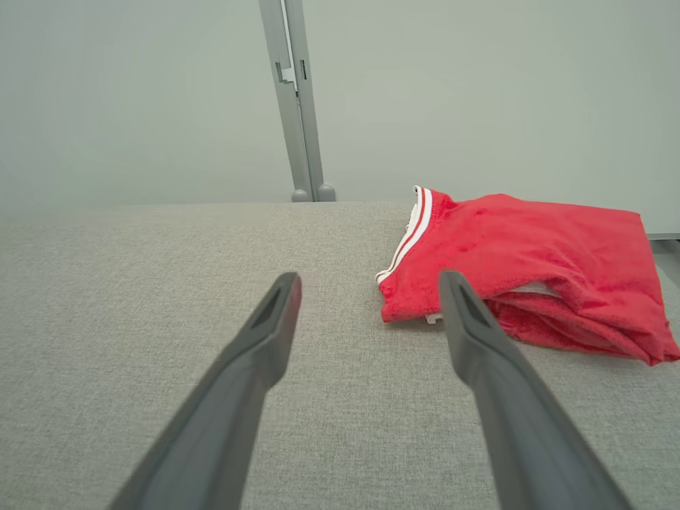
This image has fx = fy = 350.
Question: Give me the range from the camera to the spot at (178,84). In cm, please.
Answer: About 69.6cm from the camera.

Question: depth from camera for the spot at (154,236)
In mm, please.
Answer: Its depth is about 424mm.

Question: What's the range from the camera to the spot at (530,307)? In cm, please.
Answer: 23.2cm or so.

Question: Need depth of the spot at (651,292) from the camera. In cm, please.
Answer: Estimated at 23.6cm.

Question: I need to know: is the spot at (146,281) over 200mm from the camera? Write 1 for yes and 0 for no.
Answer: 1

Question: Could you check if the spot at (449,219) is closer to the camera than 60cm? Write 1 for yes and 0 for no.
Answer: 1

